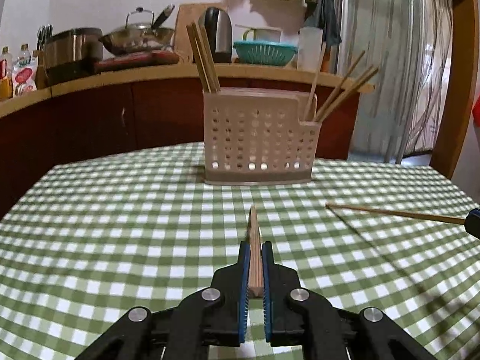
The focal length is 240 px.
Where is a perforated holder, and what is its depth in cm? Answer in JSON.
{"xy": [255, 137], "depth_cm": 33.5}
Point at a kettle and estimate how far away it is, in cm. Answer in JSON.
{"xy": [215, 20], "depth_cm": 64.0}
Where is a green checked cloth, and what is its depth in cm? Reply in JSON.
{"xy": [107, 236], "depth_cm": 24.0}
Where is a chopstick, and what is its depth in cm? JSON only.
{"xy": [308, 107], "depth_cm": 37.5}
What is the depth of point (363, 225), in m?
0.30
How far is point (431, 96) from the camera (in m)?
1.48
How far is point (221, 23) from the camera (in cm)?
67.2
